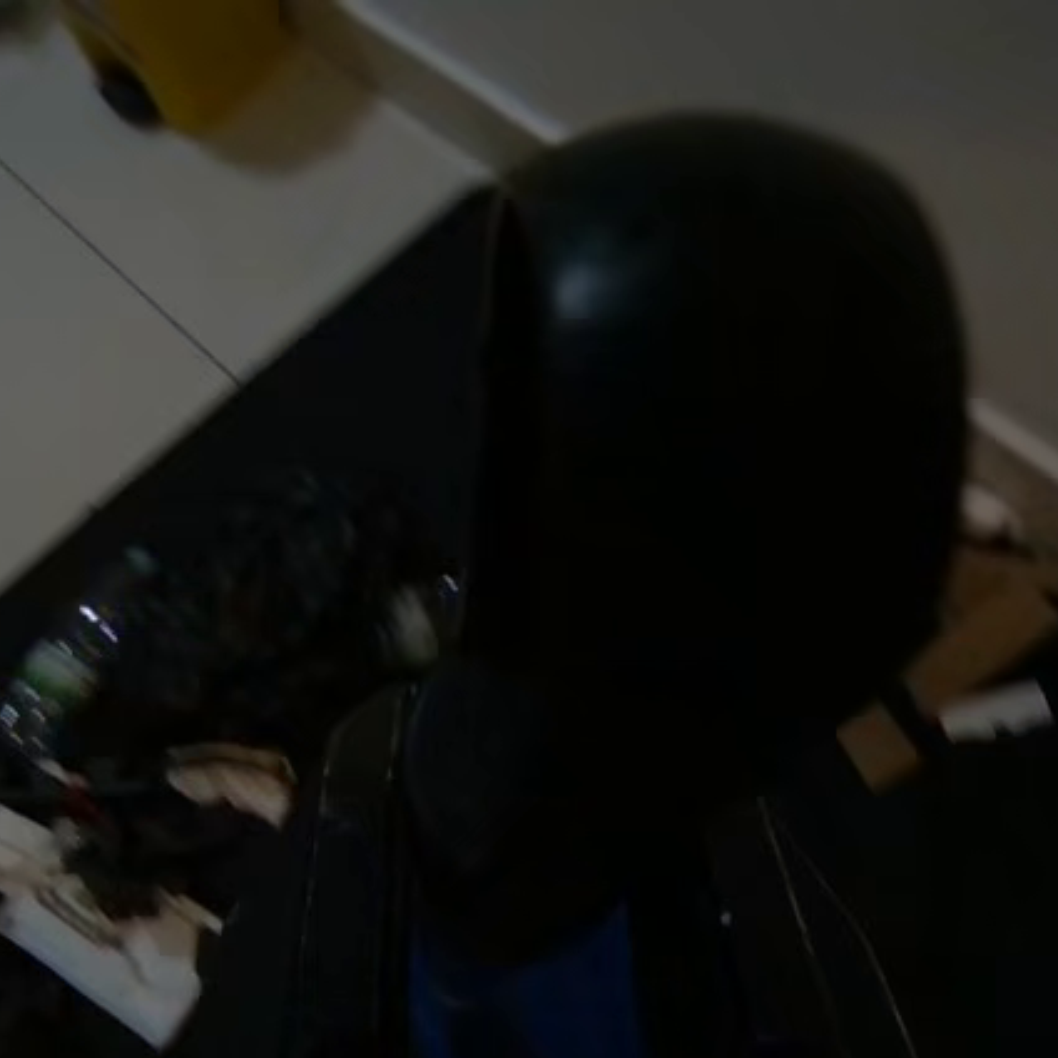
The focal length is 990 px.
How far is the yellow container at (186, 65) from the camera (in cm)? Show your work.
True size ≈ 16.8 cm
Opposite edges: (93, 65), (272, 65)
Size in the image = 272 - 93 = 179 px
Distance = focal length × true size / size in the image = 990 × 16.8 / 179 = 92.9 cm
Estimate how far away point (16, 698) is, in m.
0.713
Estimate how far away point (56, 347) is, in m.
0.872
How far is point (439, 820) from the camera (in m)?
0.075
